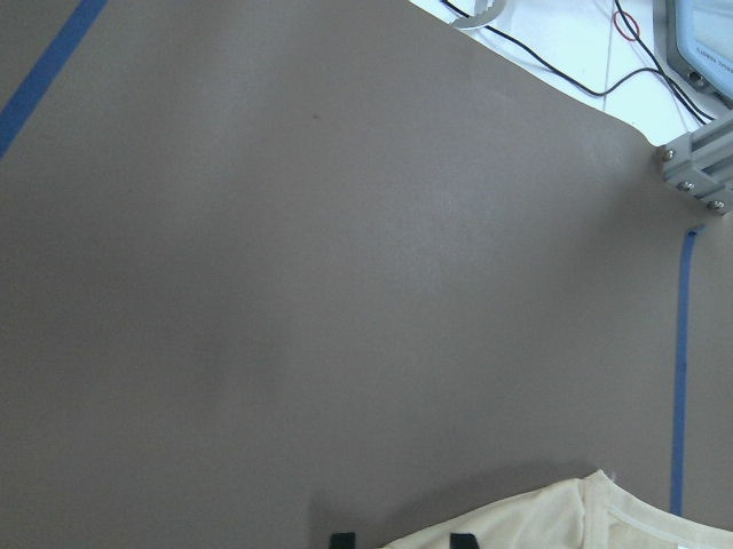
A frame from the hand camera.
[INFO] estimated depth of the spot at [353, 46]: 31.6 centimeters
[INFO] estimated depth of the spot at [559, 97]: 37.7 centimeters
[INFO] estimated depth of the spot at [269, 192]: 26.7 centimeters
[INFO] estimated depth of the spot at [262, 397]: 23.7 centimeters
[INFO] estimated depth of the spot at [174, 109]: 26.0 centimeters
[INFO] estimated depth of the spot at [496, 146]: 33.9 centimeters
